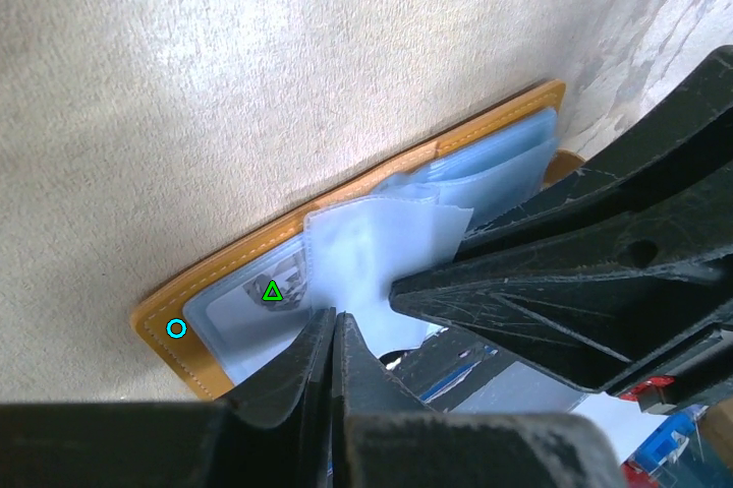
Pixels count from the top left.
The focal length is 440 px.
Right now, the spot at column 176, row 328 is 51mm from the gripper tips.
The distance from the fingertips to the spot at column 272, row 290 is 27mm.
